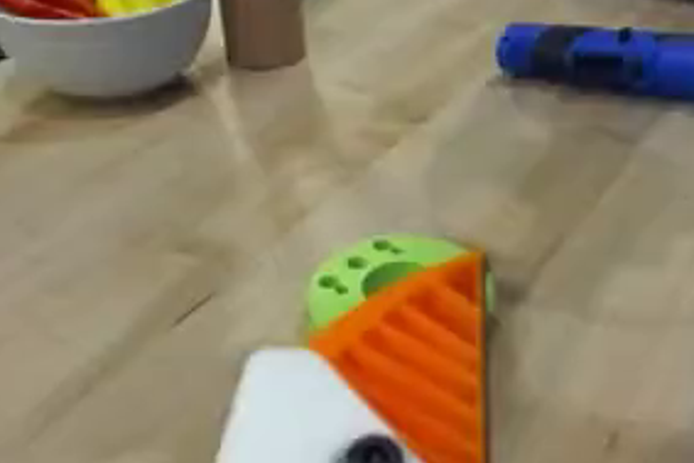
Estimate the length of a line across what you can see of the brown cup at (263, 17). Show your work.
True size ≈ 5.4 cm
Edge pixels: (224, 23), (299, 12)
Size in the image = √((299 - 224)² + (23 - 12)²) = 76 px
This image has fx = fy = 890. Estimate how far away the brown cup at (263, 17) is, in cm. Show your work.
Distance = focal length · true size / size in the image = 890 · 5.4 / 76 = 63.2 cm
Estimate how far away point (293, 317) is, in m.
0.434
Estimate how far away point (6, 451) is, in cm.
36.4
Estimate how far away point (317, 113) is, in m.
0.603
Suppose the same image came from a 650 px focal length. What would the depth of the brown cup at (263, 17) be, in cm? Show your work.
Distance = focal length · true size / size in the image = 650 · 5.4 / 76 = 46.2 cm
